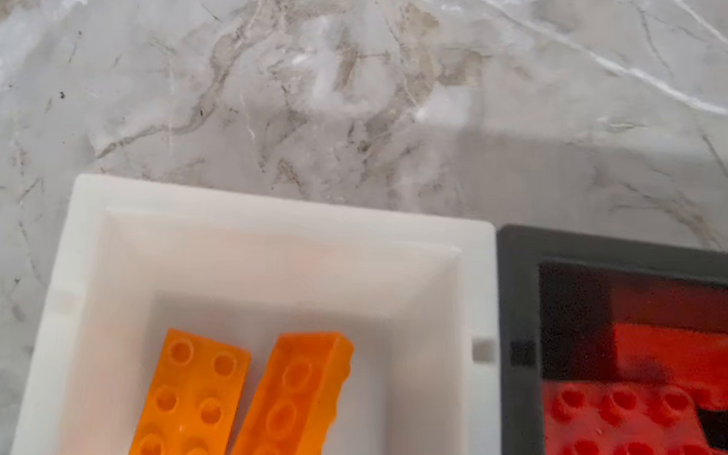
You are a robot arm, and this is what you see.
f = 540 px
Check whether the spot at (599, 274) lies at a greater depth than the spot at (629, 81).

no

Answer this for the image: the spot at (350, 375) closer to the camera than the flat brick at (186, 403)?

no

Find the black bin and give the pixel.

(513, 261)

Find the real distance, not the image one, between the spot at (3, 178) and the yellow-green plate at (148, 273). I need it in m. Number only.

no yellow-green plate in view

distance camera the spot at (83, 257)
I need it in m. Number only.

0.136

